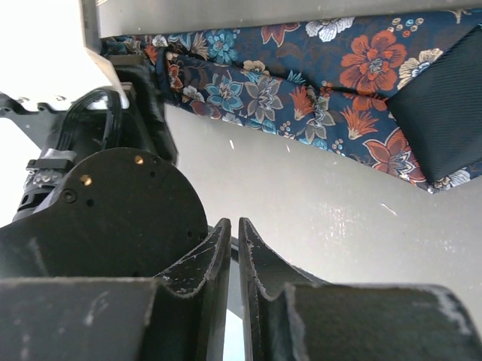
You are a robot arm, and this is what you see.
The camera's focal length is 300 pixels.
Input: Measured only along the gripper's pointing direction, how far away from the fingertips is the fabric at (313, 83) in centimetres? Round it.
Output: around 7 centimetres
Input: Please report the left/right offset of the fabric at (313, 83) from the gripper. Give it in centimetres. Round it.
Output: 5 centimetres right
